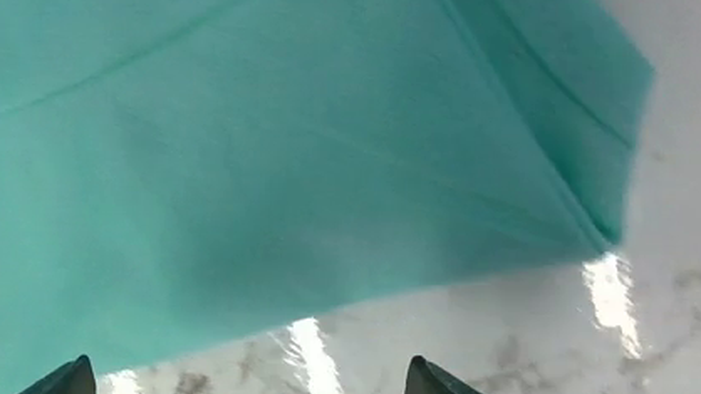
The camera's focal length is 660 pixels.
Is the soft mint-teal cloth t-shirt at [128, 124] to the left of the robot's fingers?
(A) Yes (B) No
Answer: A
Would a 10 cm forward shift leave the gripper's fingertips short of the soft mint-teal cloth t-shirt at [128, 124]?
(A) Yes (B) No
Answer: B
